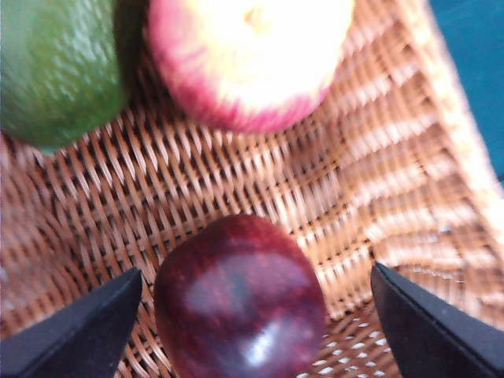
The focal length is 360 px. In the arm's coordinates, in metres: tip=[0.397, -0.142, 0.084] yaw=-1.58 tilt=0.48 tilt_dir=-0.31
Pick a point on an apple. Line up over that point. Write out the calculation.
Apple: at (249, 60)
Going straight down, the gripper lands at: (260, 275)
Offset right in the picture ~ -0.006 m
Offset up in the picture ~ 0.067 m
Picture right, in the arm's axes = (cos(yaw), sin(yaw)) = (cos(-1.58), sin(-1.58)) = (-0.009, -1.000)
Picture up, in the arm's axes = (-sin(yaw), cos(yaw)) = (1.000, -0.009)
Move = offset right * picture right + offset up * picture up = -0.006 * (-0.009, -1.000) + 0.067 * (1.000, -0.009) = (0.067, 0.005) m
Target = tip + move = (0.397, -0.142) + (0.067, 0.005) = (0.464, -0.137) m
Length of the move = sqrt(0.067**2 + 0.005**2) = 0.067 m
Already lined up (within 0.02 m)? 0.067 >= 0.02, so no
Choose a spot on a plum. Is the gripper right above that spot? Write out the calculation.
Plum: at (241, 298)
Going straight down, the gripper lands at: (260, 275)
Offset right in the picture ~ -0.008 m
Offset up in the picture ~ -0.005 m
Picture right, in the arm's axes = (cos(yaw), sin(yaw)) = (cos(-1.58), sin(-1.58)) = (-0.009, -1.000)
Picture up, in the arm's axes = (-sin(yaw), cos(yaw)) = (1.000, -0.009)
Move = offset right * picture right + offset up * picture up = -0.008 * (-0.009, -1.000) + (-0.005) * (1.000, -0.009) = (-0.005, 0.008) m
Target = tip + move = (0.397, -0.142) + (-0.005, 0.008) = (0.392, -0.134) m
Length of the move = sqrt((-0.005)**2 + 0.008**2) = 0.009 m
Lined up (within 0.02 m)? 0.009 < 0.02, so yes
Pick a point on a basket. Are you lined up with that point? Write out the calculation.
Basket: at (394, 198)
Going straight down, the gripper lands at: (260, 275)
Offset right in the picture ~ 0.066 m
Offset up in the picture ~ 0.029 m
Picture right, in the arm's axes = (cos(yaw), sin(yaw)) = (cos(-1.58), sin(-1.58)) = (-0.009, -1.000)
Picture up, in the arm's axes = (-sin(yaw), cos(yaw)) = (1.000, -0.009)
Move = offset right * picture right + offset up * picture up = 0.066 * (-0.009, -1.000) + 0.029 * (1.000, -0.009) = (0.028, -0.066) m
Target = tip + move = (0.397, -0.142) + (0.028, -0.066) = (0.425, -0.208) m
Length of the move = sqrt(0.028**2 + (-0.066)**2) = 0.072 m
Lined up (within 0.02 m)? 0.072 >= 0.02, so no
